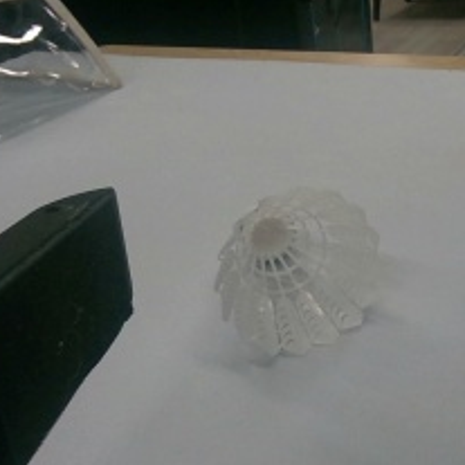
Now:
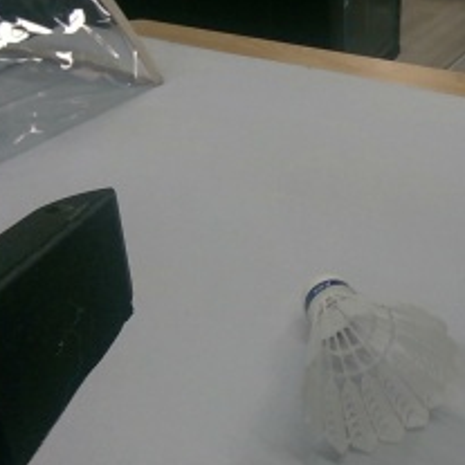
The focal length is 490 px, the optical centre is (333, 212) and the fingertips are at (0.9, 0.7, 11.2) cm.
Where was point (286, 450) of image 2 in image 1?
[218, 362]
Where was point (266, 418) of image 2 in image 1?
[199, 338]
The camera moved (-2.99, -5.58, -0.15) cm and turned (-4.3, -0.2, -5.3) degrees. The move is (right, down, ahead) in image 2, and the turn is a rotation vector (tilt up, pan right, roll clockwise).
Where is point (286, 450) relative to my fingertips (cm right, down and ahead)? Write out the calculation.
Same point in image 1: (218, 362)
Lens distortion: small
With the camera's turn undone = (218, 362) rotated by (4.3, 0.2, 5.3) degrees = (211, 312)
Disparity in y = 312 - 450 = -138 px
Pixels from centre = 312 - 212 = 100 px
Depth = (focal length * move down - pixels from centre * move ahead) / disparity = (490 * (-5.58) - 100 * (-0.15)) / (-138) = (-2734.2 - (-15)) / (-138) = -2719.2 / (-138) = 19.7 cm
Right of the camera = (x - centre x) * depth / focal length = (286 - 333) * 19.7 / 490 = -1.9 cm
Down from the camera = (y - centre y) * depth / focal length = (450 - 212) * 19.7 / 490 = 9.6 cm
Offset = (right, down, depth) - fingertips = (-1.9, 9.6, 19.7) - (0.9, 0.7, 11.2) = (-2.8, 8.9, 8.5) cm
Between the fingers? no
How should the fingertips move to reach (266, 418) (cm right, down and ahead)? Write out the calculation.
Same point in image 1: (199, 338)
Lens distortion: small
With the camera's turn undone = (199, 338) rotated by (4.3, 0.2, 5.3) degrees = (194, 287)
Disparity in y = 287 - 418 = -131 px
Pixels from centre = 287 - 212 = 75 px
Depth = (focal length * move down - pixels from centre * move ahead) / disparity = (490 * (-5.58) - 75 * (-0.15)) / (-131) = (-2734.2 - (-11.25)) / (-131) = -2722.95 / (-131) = 20.8 cm
Right of the camera = (x - centre x) * depth / focal length = (266 - 333) * 20.8 / 490 = -2.8 cm
Down from the camera = (y - centre y) * depth / focal length = (418 - 212) * 20.8 / 490 = 8.7 cm
Offset = (right, down, depth) - fingertips = (-2.8, 8.7, 20.8) - (0.9, 0.7, 11.2) = (-3.7, 8.0, 9.6) cm
Between the fingers? no
